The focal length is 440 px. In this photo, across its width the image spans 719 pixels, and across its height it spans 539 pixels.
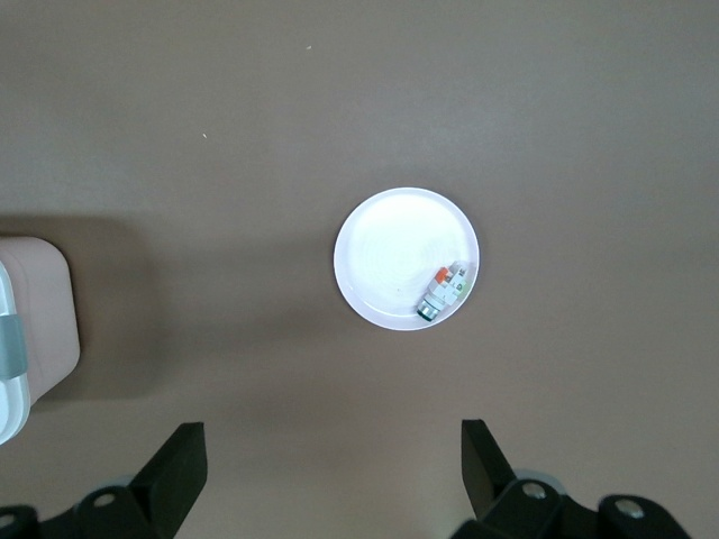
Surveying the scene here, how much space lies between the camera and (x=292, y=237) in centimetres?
56.7

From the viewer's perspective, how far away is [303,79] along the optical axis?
529mm

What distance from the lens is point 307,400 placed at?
61.0 cm

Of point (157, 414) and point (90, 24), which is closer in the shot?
point (90, 24)

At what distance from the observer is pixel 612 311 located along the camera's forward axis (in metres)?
0.584

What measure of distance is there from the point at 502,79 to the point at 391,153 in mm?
162

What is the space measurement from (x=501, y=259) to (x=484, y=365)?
0.487 feet

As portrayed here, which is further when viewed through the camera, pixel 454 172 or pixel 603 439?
pixel 603 439

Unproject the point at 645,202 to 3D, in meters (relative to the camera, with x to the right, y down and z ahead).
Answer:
(0.366, -0.089, 0.556)

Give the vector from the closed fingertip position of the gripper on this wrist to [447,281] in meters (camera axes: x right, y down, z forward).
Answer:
(0.117, -0.047, 0.376)

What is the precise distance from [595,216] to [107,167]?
0.631 metres

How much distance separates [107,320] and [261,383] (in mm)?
226

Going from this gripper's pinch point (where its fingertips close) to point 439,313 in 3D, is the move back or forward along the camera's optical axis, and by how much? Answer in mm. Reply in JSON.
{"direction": "forward", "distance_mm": 397}

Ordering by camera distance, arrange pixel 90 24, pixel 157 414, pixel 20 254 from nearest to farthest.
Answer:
pixel 20 254
pixel 90 24
pixel 157 414

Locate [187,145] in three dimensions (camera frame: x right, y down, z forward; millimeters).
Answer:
(-220, -159, 545)

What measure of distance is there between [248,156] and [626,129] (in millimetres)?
475

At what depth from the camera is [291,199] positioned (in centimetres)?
55.7

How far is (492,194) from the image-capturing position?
21.87 inches

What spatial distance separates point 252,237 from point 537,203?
37.1 centimetres

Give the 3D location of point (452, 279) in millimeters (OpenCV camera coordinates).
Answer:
(111, 10, 536)

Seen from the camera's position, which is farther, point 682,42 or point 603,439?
point 603,439

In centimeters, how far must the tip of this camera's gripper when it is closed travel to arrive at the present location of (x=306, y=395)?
46.5

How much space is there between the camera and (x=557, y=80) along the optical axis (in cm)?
52.9

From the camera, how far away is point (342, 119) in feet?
1.766

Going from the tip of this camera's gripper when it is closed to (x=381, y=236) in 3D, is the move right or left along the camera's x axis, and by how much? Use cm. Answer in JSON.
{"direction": "right", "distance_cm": 3.6}

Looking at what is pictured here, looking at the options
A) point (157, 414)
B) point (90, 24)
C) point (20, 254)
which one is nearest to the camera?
point (20, 254)

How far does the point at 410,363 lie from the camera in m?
0.599
